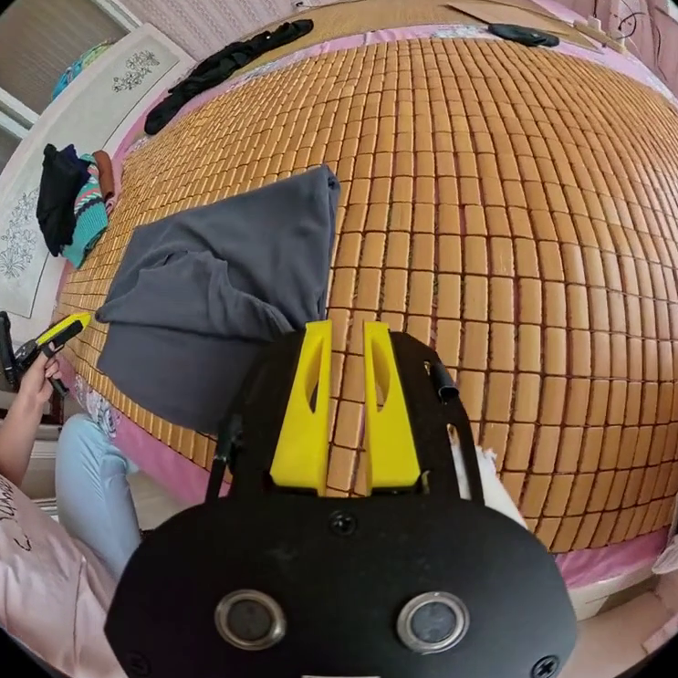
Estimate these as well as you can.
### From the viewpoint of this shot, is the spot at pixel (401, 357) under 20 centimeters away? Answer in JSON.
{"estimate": true}

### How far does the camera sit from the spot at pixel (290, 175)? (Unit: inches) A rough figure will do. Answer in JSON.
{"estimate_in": 11}

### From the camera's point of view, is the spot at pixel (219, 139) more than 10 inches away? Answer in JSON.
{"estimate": true}

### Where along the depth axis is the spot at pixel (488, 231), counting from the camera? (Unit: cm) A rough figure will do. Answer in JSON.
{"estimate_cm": 19}

